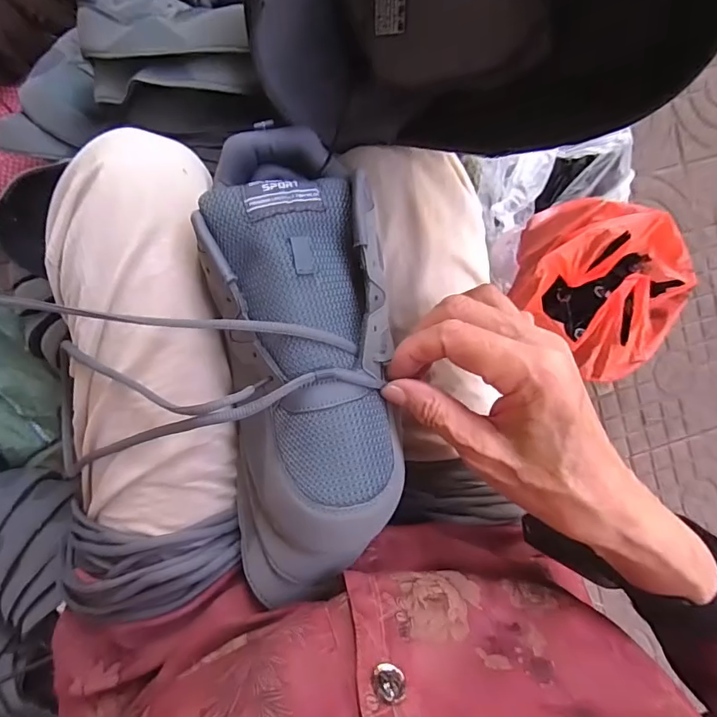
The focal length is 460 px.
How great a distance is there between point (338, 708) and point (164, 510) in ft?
0.493

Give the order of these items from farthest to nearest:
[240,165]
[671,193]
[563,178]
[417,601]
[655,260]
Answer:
[671,193]
[563,178]
[655,260]
[240,165]
[417,601]

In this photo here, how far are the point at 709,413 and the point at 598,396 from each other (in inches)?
9.36

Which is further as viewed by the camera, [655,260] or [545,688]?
[655,260]

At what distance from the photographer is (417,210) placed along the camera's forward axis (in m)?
0.308

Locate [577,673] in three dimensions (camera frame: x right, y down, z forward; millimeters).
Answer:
(95, 141, 222)

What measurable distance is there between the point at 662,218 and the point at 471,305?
0.574 metres

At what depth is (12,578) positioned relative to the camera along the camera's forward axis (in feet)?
1.620

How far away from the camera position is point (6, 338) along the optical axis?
1.954 ft

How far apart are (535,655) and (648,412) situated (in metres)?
0.810

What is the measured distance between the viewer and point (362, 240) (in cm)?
25.4

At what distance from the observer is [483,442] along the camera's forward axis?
0.771 feet

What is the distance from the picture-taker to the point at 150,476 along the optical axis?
0.890 feet

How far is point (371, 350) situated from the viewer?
0.260m

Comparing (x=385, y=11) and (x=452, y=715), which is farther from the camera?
(x=385, y=11)

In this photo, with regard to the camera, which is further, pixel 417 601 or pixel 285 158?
pixel 285 158

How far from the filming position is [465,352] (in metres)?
0.231

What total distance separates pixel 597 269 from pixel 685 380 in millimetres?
389

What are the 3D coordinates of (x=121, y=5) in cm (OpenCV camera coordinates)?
(-19.0, -28.1, 34.6)

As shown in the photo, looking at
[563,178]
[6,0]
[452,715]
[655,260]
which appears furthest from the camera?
[563,178]

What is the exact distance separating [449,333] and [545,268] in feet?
1.645

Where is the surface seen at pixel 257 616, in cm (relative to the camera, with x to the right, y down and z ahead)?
(-6.1, 15.0, 26.4)

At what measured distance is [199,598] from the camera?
0.907 feet
